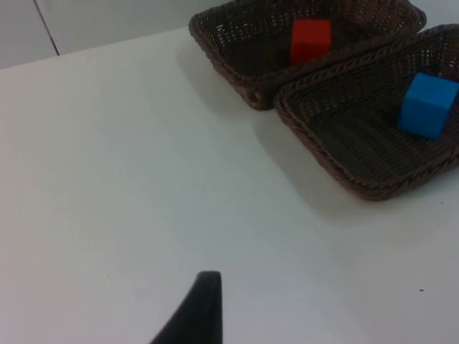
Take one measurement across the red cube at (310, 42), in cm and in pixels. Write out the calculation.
Actual size ≈ 5.0 cm
Endpoints: (292, 42), (330, 42)
Size in pixels = 330 − 292 = 38 px
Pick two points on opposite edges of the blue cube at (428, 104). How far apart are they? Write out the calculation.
Actual size ≈ 6.7 cm
Endpoints: (419, 135), (436, 78)
Size in pixels = √((436 − 419)² + (135 − 78)²) = 59 px
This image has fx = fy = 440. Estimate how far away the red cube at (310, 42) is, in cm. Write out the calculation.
Depth = focal length × actual size / size in pixels = 440 × 5.0 / 38 = 57.9 cm
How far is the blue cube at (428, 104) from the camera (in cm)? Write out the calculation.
Depth = focal length × actual size / size in pixels = 440 × 6.7 / 59 = 50.0 cm
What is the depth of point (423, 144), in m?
0.516
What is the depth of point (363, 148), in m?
0.518
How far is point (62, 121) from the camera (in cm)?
61.5
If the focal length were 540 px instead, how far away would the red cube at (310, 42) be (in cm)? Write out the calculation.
Depth = focal length × actual size / size in pixels = 540 × 5.0 / 38 = 71.1 cm
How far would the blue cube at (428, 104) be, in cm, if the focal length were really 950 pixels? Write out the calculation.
Depth = focal length × actual size / size in pixels = 950 × 6.7 / 59 = 107.9 cm
